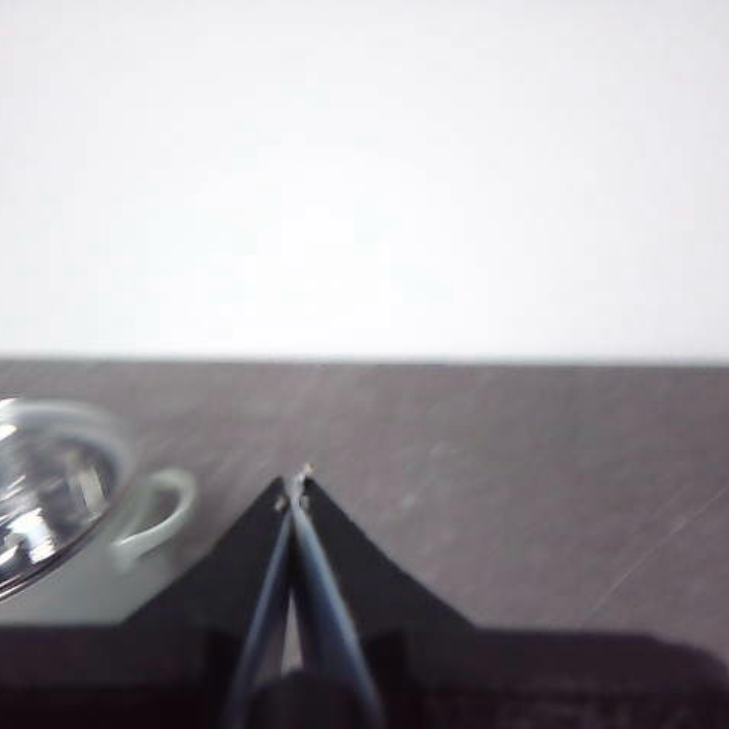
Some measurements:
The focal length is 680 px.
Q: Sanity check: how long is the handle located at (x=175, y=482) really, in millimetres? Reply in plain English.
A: Along its longest axis, the handle located at (x=175, y=482) measures 70 mm.
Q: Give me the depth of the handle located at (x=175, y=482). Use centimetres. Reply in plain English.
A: Looking through the camera, the handle located at (x=175, y=482) is about 45.2 cm away.
